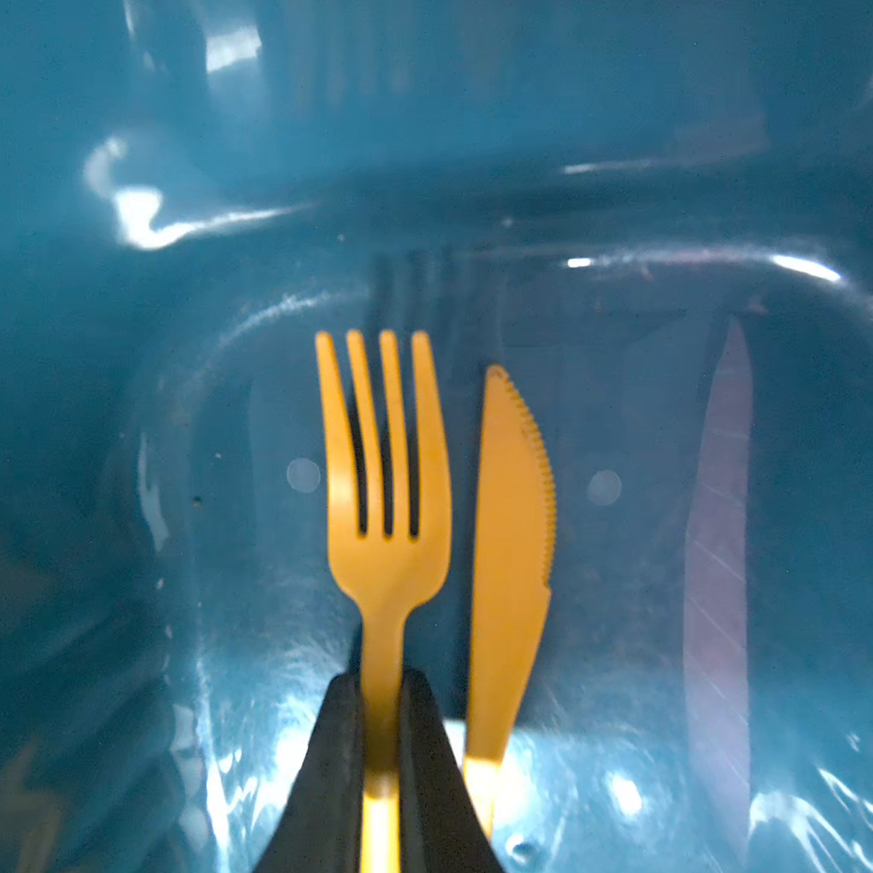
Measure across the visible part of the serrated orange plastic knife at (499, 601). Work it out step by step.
Physical span ≈ 1.4 cm
Edges: (472, 600), (549, 604)
Apparent span = √((549 - 472)² + (604 - 600)²) = 77 px
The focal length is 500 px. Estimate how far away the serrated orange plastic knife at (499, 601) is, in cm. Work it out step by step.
Distance from the camera = focal length · physical span / apparent span = 500 · 1.4 / 77 = 9.1 cm
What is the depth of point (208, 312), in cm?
8.3
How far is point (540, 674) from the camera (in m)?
0.091
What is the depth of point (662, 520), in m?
0.084
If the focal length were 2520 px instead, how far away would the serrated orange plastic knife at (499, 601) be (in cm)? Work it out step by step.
Distance from the camera = focal length · physical span / apparent span = 2520 · 1.4 / 77 = 45.8 cm
